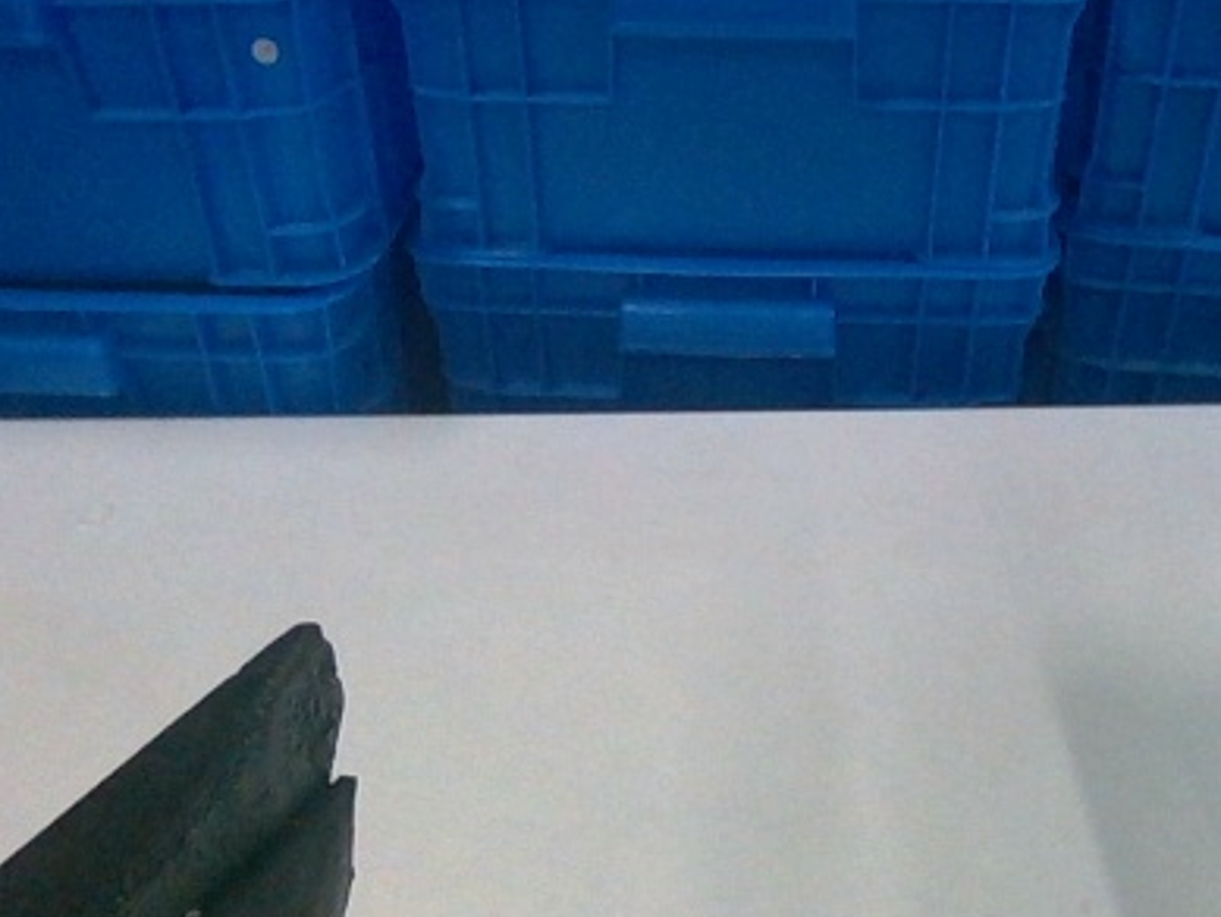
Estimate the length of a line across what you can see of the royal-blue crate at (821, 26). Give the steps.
True span ≈ 29.0 cm
Endpoints: (406, 26), (1071, 26)
Apparent span = 1071 − 406 = 665 px
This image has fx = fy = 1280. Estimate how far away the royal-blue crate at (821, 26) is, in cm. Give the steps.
Distance from the camera = focal length × true span / apparent span = 1280 × 29.0 / 665 = 55.8 cm
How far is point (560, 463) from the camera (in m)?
0.558
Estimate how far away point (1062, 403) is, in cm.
70.2
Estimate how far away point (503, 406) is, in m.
0.660
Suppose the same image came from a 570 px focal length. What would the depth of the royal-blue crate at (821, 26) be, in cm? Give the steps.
Distance from the camera = focal length × true span / apparent span = 570 × 29.0 / 665 = 24.9 cm
